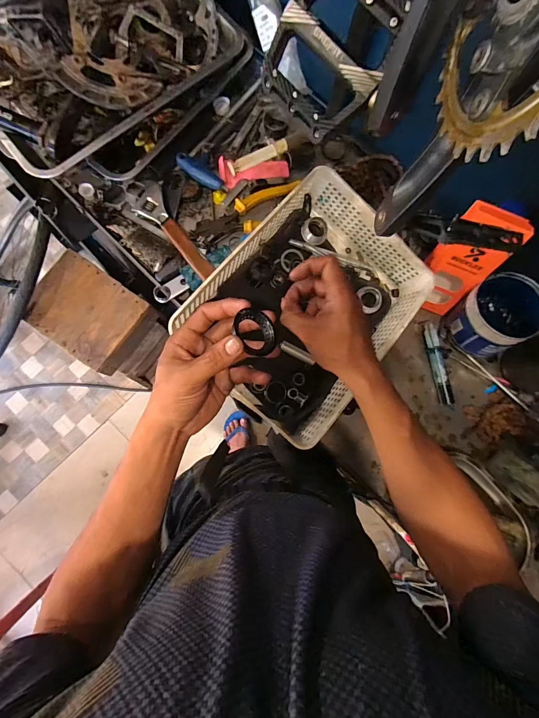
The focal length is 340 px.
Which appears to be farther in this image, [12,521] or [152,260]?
[12,521]

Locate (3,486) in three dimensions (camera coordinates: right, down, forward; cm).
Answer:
(-100.2, 48.0, 126.7)

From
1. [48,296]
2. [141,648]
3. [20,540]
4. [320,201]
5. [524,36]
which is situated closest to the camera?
[524,36]

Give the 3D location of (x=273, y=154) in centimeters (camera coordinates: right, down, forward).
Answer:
(0.7, -35.0, 57.5)

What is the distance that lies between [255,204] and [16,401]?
4.265 feet

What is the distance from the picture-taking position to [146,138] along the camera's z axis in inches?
21.57

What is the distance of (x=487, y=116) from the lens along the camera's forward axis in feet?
0.528

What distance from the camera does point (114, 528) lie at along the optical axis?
335 mm

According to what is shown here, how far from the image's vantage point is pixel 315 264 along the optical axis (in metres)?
0.365

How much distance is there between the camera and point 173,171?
56.9 centimetres

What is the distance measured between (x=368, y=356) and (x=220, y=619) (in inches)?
10.11

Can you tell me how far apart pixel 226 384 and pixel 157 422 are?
0.264 ft

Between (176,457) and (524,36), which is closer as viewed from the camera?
(524,36)

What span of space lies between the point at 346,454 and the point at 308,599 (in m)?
0.326

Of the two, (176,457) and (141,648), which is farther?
(176,457)

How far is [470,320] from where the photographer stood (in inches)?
19.23

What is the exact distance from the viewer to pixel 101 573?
1.087 ft

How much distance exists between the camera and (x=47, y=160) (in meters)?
0.513

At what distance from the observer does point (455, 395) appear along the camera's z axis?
56.8cm

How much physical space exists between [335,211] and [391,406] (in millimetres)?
337

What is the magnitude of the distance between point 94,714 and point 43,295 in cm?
104.5

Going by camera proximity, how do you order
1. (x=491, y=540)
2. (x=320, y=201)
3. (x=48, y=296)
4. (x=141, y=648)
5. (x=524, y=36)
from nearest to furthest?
(x=524, y=36) → (x=141, y=648) → (x=491, y=540) → (x=320, y=201) → (x=48, y=296)

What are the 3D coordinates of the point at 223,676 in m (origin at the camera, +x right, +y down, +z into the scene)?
(-0.025, 0.174, 0.184)
